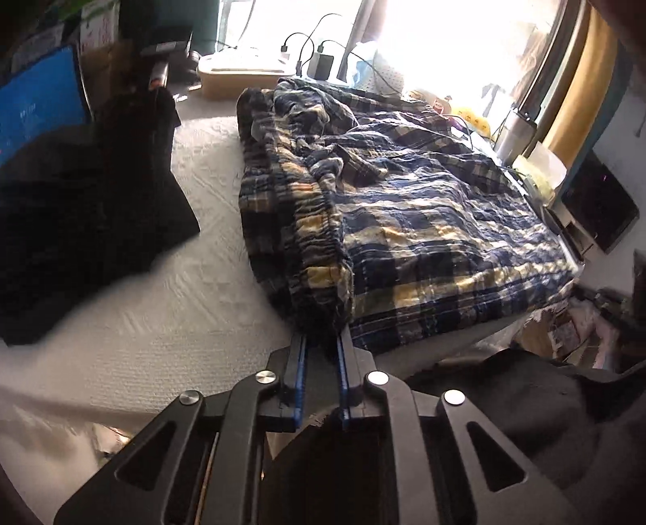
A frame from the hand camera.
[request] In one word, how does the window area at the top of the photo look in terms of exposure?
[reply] Overexposed
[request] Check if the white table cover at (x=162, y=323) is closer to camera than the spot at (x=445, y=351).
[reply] yes
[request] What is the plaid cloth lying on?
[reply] The plaid cloth is lying on a white covered surface.
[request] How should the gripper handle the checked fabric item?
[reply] Pinch a fold or edge of the fabric firmly and lift it slowly so it doesn't snag or drag other things along.
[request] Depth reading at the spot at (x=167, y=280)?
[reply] 12.2 cm
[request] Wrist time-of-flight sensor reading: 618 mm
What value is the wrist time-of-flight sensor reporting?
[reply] The wrist time-of-flight sensor is reporting 618 mm.
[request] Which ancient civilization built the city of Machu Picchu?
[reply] Machu Picchu was built by the Inca in the 15th century, so it is not actually ancient.
